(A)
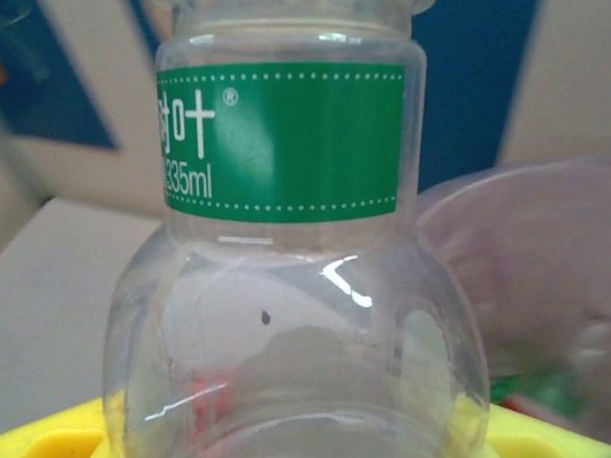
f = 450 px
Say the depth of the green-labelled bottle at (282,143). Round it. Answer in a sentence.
The green-labelled bottle at (282,143) sits 7 centimeters from the camera.

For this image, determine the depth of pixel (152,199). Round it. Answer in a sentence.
From where the picture was taken, pixel (152,199) is about 78 centimeters away.

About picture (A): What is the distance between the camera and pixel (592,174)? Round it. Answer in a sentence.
Along the camera's viewing axis, pixel (592,174) is 33 centimeters out.

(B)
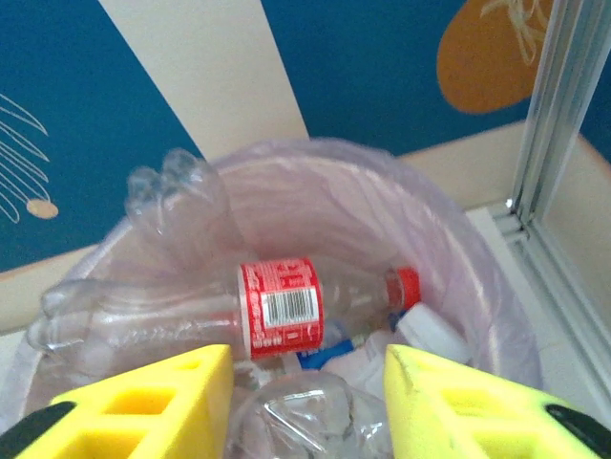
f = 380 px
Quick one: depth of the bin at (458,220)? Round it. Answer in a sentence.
The depth of the bin at (458,220) is 20 centimeters.

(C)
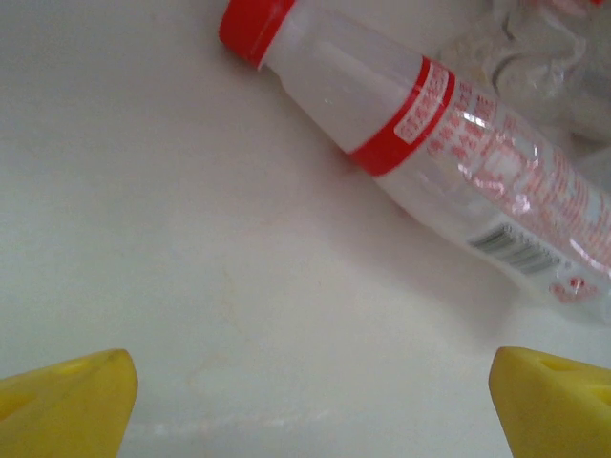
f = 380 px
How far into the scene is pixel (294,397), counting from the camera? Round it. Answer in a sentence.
Measured from the camera, pixel (294,397) is 15 centimeters away.

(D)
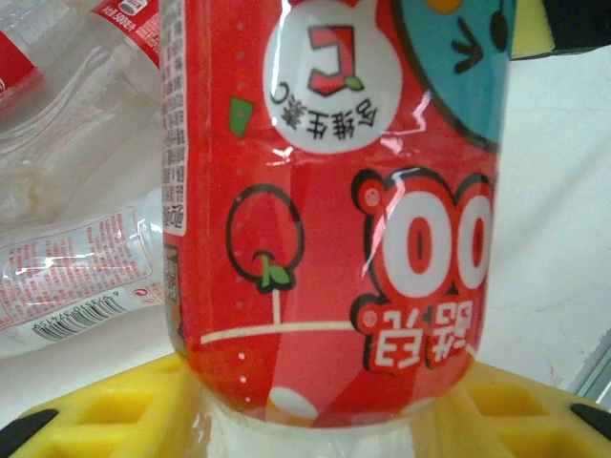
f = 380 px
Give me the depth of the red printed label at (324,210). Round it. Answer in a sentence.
The red printed label at (324,210) appears at a camera distance of 6 centimeters.

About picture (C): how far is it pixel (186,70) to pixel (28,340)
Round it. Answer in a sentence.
The distance separating pixel (186,70) and pixel (28,340) is roughly 10 centimeters.

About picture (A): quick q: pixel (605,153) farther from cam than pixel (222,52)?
yes

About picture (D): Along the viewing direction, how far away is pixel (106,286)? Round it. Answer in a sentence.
In camera coordinates, pixel (106,286) has a depth of 16 centimeters.

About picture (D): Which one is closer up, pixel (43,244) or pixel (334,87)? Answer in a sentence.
Between pixel (43,244) and pixel (334,87), the lens is nearest to pixel (334,87).

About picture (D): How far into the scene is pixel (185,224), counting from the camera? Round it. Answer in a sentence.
From where the picture was taken, pixel (185,224) is about 7 centimeters away.

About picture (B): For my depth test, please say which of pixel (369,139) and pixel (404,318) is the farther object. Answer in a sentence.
Between pixel (369,139) and pixel (404,318), the one lying at greater depth is pixel (369,139).

